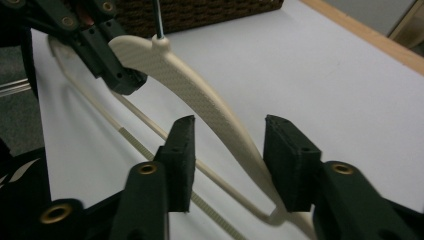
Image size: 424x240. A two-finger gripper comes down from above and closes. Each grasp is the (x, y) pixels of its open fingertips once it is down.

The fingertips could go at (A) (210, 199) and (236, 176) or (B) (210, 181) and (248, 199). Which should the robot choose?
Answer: A

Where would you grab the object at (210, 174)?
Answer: [[200, 157], [261, 238]]

